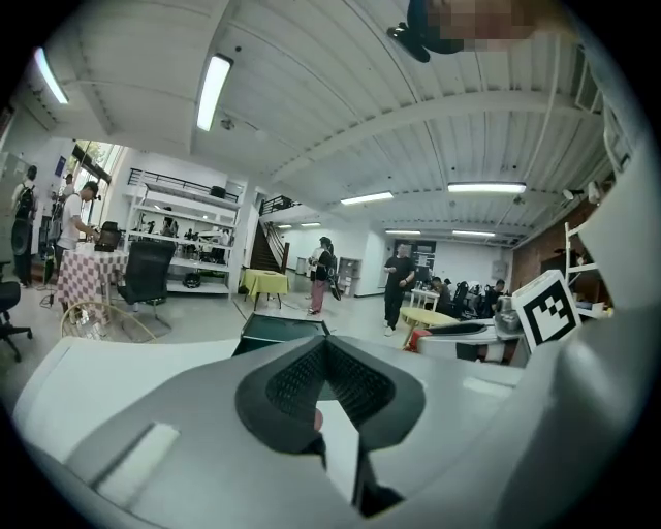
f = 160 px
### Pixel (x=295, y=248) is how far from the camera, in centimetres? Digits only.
639.8

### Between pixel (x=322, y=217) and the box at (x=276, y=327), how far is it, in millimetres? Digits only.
5468

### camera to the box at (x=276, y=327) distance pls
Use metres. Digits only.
0.439

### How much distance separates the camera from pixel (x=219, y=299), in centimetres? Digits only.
264.5

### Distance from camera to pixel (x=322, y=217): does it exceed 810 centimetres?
no

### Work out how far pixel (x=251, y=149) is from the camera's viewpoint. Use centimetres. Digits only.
243.1

